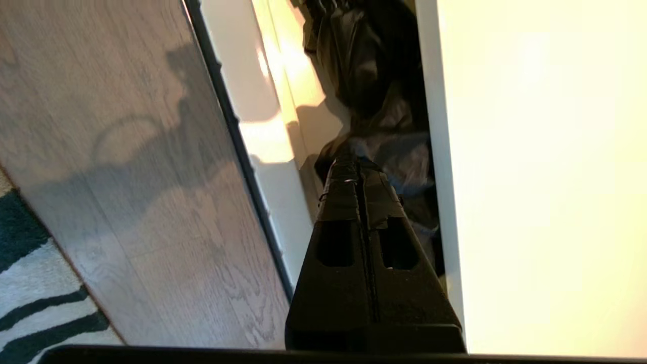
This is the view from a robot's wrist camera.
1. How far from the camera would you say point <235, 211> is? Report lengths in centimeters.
58.6 centimeters
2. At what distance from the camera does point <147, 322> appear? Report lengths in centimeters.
61.9 centimeters
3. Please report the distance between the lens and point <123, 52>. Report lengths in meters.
0.465 meters
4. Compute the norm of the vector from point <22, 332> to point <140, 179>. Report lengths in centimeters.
34.4 centimeters
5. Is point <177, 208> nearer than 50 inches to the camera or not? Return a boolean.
True
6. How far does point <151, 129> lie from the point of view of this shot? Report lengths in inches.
20.0 inches
